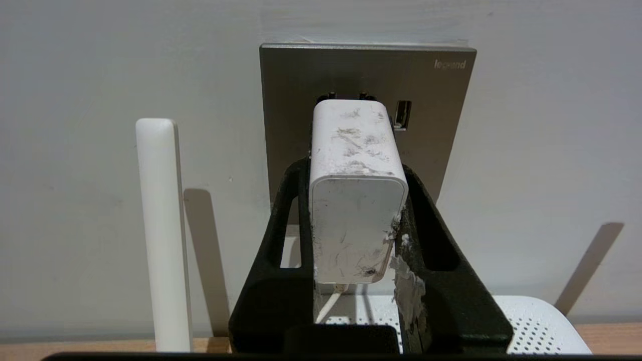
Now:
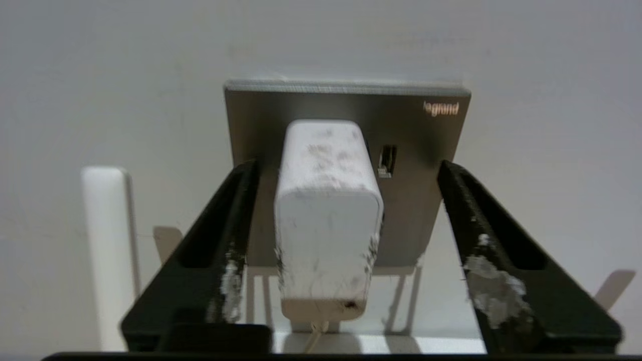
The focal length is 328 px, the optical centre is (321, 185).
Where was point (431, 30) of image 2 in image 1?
out of view
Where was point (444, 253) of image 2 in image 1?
[451, 209]
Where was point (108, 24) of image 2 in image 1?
out of view
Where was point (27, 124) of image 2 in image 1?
[73, 92]
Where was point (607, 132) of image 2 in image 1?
[596, 87]
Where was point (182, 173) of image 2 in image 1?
[213, 135]
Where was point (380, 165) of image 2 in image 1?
[396, 121]
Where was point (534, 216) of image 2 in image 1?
[533, 170]
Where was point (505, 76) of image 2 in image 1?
[505, 36]
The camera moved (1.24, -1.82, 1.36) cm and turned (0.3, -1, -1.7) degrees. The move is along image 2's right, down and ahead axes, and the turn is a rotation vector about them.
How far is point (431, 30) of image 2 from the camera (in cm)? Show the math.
Match in image 1: out of view, so can't triangulate
Estimated depth ≈ 10.8 cm
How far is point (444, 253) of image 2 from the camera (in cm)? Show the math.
Match in image 1: (451, 209)
Lens distortion: small
Corrected for the turn = (451, 209) rotated by (-0.3, 1, 1.7) degrees = (457, 215)
Disparity in y = 215 - 253 = -38 px
Pixels from centre = 215 - 185 = 30 px
Depth = (focal length · move down - pixels from centre · move ahead) / disparity = (328 · (-1.82) - 30 · 1.36) / (-38) = (-596.96 - 40.8) / (-38) = -637.76 / (-38) = 16.8 cm
